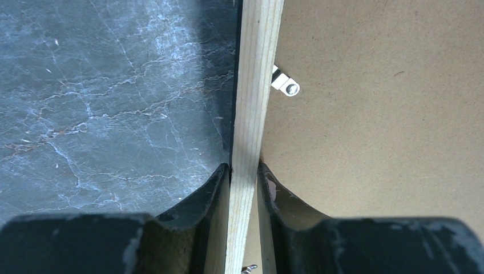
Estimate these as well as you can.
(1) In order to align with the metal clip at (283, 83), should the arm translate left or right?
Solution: Right
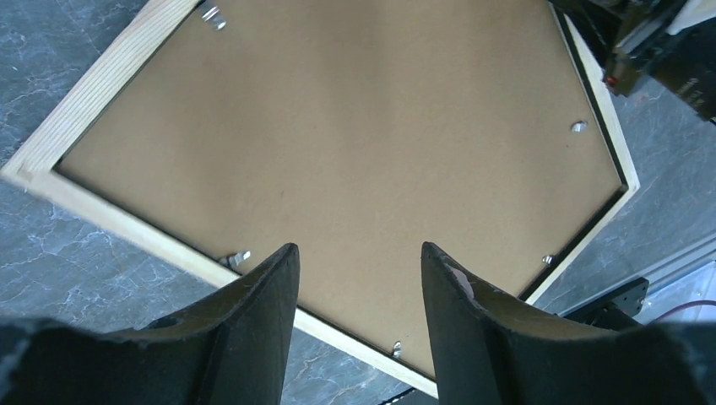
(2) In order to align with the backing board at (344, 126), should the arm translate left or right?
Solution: Left
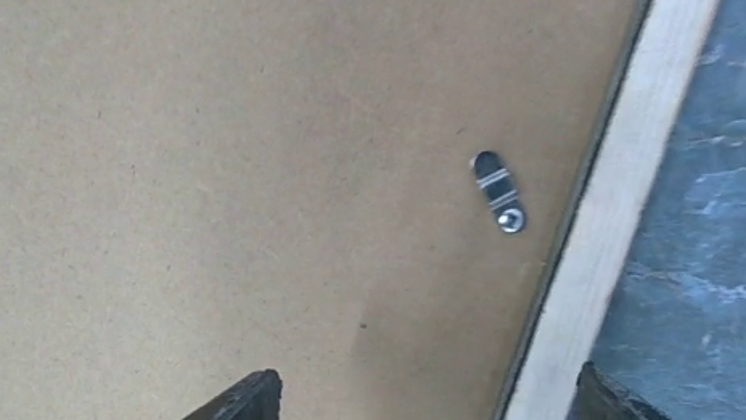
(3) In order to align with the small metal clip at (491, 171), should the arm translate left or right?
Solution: Right
